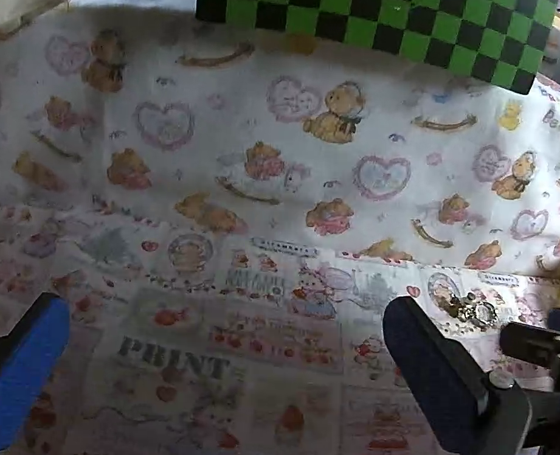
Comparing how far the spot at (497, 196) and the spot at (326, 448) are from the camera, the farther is the spot at (497, 196).
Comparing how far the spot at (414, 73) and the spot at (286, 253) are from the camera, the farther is the spot at (286, 253).
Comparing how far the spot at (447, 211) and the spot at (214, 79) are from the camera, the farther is the spot at (447, 211).
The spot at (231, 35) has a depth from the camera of 167 mm.
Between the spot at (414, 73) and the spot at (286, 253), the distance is 134 mm.
